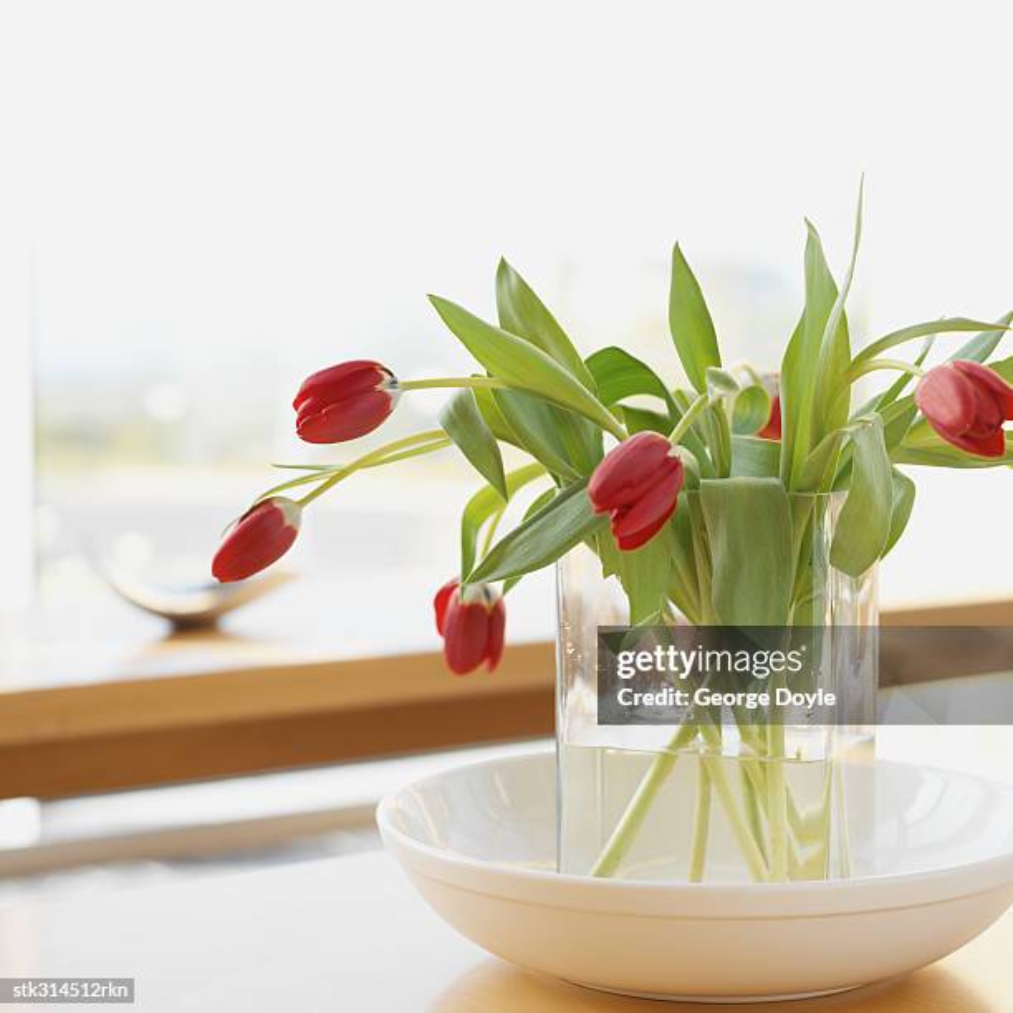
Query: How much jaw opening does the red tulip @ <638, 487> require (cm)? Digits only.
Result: 4.0
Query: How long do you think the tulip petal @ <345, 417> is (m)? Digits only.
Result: 0.047
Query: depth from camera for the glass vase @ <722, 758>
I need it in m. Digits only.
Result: 1.159
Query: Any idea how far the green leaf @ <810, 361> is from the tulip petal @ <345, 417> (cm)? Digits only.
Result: 23.5
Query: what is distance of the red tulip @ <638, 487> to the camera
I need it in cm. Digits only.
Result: 106.4
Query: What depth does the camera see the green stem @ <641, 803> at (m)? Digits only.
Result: 1.172
